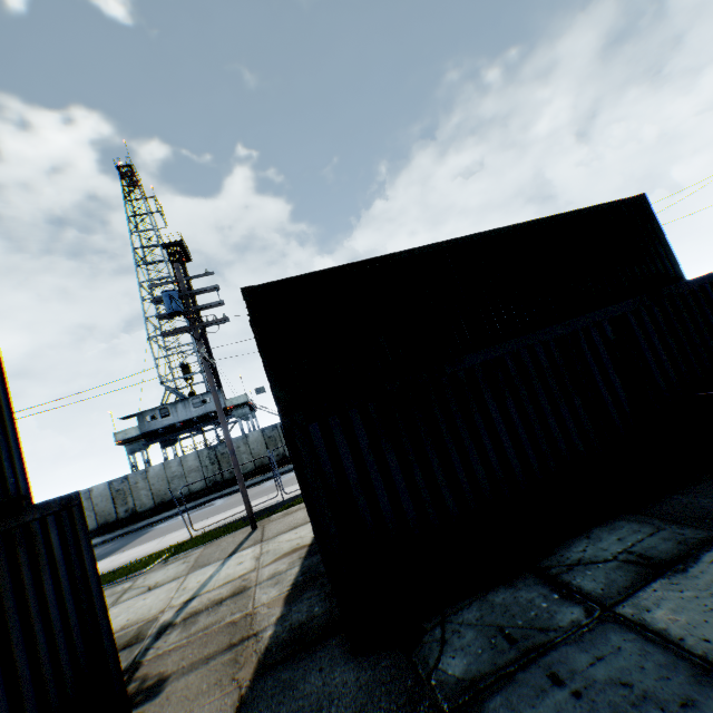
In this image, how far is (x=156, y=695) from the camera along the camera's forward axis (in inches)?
194

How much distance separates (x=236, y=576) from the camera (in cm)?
831

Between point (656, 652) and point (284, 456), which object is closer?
point (656, 652)

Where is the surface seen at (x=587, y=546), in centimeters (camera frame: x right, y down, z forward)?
(317, 261, 489)

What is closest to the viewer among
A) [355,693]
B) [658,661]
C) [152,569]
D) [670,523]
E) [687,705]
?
[687,705]

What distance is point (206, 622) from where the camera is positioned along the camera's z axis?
6570 millimetres

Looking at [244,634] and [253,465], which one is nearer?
[244,634]

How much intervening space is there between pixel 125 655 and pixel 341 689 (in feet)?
16.3

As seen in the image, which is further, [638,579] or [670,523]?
[670,523]

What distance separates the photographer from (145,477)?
85.6ft

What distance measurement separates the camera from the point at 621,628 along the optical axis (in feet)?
11.3

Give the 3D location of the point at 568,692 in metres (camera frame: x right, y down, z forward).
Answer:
(1.80, 2.84, 3.02)

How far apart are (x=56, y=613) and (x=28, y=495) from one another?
3.16m

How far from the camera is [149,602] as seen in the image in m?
8.62

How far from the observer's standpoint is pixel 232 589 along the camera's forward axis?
7.64 m

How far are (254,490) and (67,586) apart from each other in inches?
749

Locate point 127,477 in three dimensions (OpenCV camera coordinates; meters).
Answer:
(-16.61, 8.77, 25.86)

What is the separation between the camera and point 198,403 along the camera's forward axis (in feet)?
102

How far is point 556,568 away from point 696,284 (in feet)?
20.2

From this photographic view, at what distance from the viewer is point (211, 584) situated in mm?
8391

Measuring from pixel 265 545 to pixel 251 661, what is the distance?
515cm

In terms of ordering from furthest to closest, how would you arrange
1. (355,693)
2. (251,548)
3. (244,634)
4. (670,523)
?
1. (251,548)
2. (244,634)
3. (670,523)
4. (355,693)

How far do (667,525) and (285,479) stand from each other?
20.4 m
